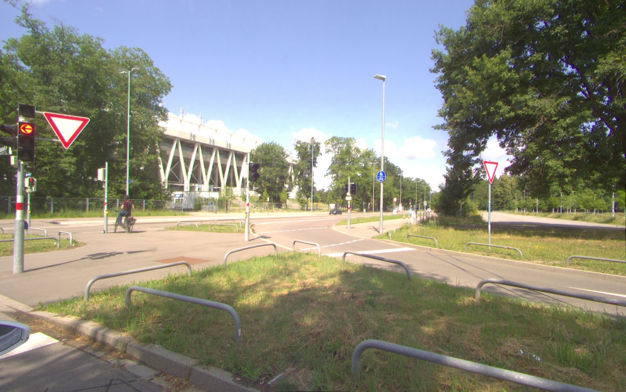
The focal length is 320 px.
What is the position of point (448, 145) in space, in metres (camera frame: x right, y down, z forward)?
(7.77, -3.13, 18.44)

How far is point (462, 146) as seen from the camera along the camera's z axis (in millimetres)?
17725

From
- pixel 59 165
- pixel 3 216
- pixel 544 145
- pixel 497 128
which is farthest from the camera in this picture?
pixel 59 165

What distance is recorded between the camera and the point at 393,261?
895 centimetres

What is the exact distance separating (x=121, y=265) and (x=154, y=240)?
510cm

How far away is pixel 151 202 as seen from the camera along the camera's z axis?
46.4 m

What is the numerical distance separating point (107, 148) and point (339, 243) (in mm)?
42878

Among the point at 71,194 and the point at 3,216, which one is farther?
the point at 71,194

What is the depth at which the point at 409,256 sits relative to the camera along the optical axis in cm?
1027

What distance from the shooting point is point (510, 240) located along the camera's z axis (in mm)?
15131

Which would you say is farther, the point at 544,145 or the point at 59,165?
the point at 59,165

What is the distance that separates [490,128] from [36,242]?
21.4 meters

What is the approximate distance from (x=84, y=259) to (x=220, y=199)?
59.5m

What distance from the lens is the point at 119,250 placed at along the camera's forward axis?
9944 mm

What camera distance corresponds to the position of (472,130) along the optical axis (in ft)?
60.3

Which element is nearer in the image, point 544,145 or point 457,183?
point 544,145

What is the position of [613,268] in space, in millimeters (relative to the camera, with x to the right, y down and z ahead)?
(7472, 1595, 7966)

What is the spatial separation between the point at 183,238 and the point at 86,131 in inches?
257

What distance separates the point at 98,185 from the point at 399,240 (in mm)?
43126

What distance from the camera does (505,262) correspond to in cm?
931

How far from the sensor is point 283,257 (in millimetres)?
8082

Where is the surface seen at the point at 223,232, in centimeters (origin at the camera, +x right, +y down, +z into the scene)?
(-488, 157, 1745)

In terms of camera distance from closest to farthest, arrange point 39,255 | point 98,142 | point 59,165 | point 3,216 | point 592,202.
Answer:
1. point 39,255
2. point 3,216
3. point 59,165
4. point 98,142
5. point 592,202
